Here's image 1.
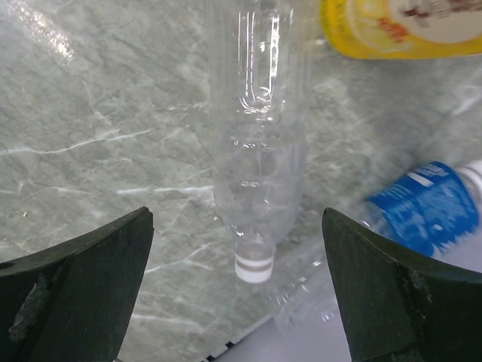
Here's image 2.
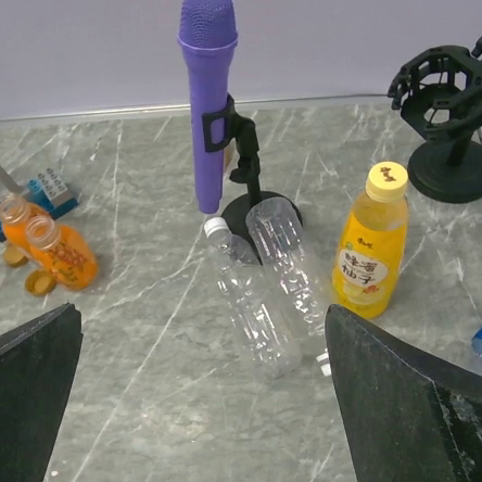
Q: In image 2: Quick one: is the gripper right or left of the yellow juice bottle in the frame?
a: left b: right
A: a
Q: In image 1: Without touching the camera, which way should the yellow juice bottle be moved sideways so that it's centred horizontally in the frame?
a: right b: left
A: b
